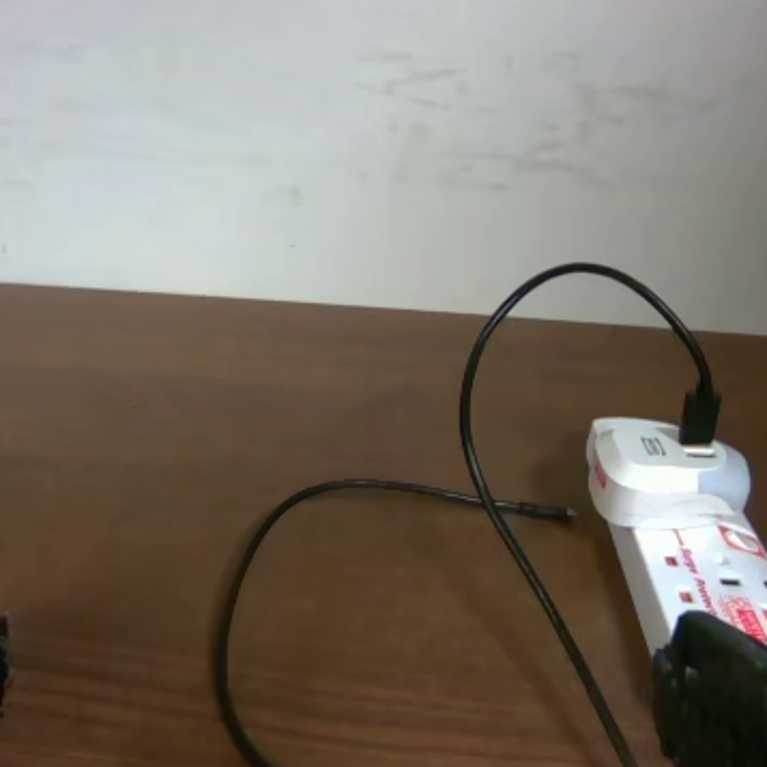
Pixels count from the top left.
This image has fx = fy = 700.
When laying out callouts, which side of the strip at [722, 581], left or right, is farther from the gripper?
Options: right | left
right
Would the adapter at [667, 467] be cut away before the middle if you cropped the photo bit by bit from its right side?
Options: no | yes
yes
Swinging the camera to the right, is the adapter at [667, 467] lost from view later or earlier than the middle of the current shot?
Options: earlier | later
later
